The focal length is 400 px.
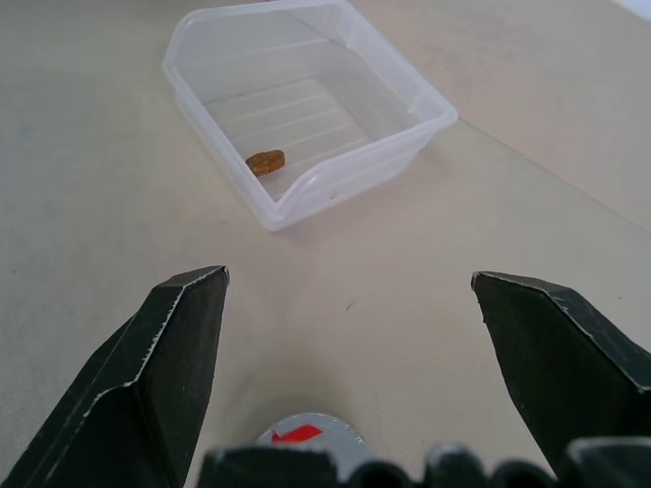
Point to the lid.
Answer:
(304, 438)

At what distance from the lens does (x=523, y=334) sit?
0.080m

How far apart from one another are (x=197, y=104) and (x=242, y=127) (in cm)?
3.8

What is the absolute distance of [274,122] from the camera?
0.256 meters

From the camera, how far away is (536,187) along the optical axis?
31.3 cm

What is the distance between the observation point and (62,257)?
177 millimetres

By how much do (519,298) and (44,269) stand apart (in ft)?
0.600

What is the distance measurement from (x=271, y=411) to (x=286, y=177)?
12.7 centimetres

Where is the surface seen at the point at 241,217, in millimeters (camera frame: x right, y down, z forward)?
(-40, -12, 214)

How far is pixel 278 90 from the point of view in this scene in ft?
0.907

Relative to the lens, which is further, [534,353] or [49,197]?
[49,197]

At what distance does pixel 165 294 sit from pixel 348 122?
0.227 meters

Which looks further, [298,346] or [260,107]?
[260,107]

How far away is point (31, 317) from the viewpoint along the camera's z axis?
160mm

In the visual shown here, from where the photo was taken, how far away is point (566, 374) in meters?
0.068

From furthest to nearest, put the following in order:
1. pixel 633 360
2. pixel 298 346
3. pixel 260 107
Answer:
pixel 260 107, pixel 298 346, pixel 633 360

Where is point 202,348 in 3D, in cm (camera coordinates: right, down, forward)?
(-2.4, 2.2, 8.3)

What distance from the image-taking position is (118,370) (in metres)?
0.059
